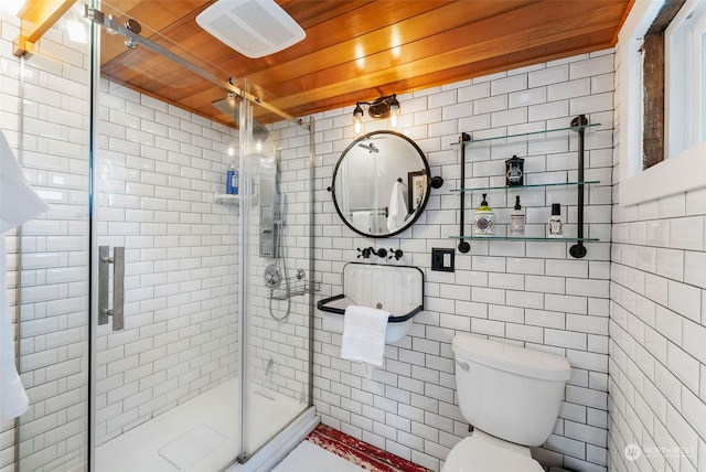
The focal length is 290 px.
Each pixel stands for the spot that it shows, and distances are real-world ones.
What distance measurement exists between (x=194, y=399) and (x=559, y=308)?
2.35m

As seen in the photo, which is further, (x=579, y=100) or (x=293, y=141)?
(x=293, y=141)

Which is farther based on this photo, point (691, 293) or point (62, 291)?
point (62, 291)

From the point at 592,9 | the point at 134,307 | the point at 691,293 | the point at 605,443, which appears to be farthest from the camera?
the point at 134,307

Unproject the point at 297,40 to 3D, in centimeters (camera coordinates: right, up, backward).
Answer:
(-24, 84, -122)

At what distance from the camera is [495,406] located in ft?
4.29

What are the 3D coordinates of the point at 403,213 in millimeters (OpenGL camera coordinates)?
(308, 139, -1758)

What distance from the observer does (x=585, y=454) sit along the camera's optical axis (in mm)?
1344

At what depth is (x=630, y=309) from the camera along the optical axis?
1.08m

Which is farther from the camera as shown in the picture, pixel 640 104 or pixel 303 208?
pixel 303 208

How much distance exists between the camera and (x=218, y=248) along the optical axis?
79.7 inches

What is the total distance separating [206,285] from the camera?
207 centimetres

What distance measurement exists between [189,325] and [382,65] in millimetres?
2088

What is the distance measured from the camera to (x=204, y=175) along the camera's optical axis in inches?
80.0

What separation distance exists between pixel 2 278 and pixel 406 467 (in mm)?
2009

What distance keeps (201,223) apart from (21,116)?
958 millimetres

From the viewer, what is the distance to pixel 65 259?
1.27 metres

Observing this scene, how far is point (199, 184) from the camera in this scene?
201 centimetres

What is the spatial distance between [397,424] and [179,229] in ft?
6.27

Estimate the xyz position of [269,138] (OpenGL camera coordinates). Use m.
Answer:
(-0.59, 0.69, -2.03)

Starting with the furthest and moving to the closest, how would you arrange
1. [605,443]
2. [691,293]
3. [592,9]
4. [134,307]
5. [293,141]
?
1. [293,141]
2. [134,307]
3. [605,443]
4. [592,9]
5. [691,293]

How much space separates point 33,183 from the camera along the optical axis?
1.25m

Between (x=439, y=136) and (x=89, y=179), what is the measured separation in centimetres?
169
